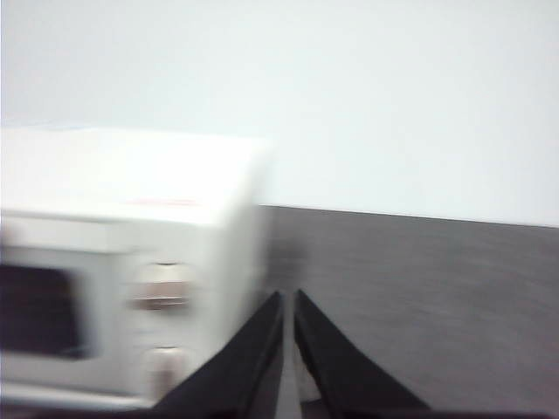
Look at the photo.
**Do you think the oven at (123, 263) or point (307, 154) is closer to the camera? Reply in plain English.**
Out of the oven at (123, 263) and point (307, 154), closest to the camera is the oven at (123, 263).

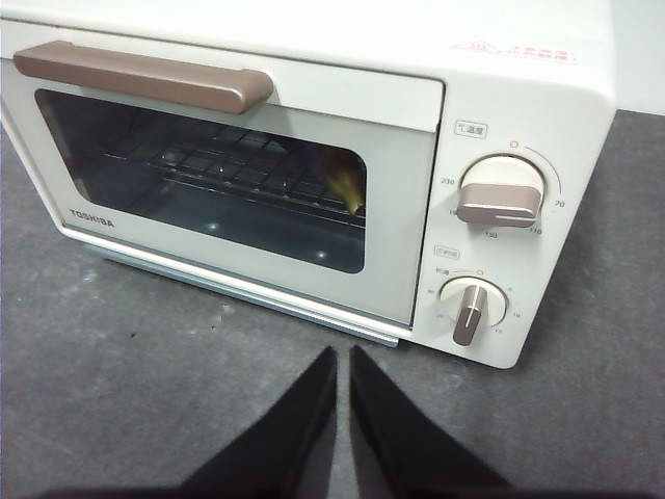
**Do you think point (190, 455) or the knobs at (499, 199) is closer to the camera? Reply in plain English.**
Out of point (190, 455) and the knobs at (499, 199), closest to the camera is the knobs at (499, 199).

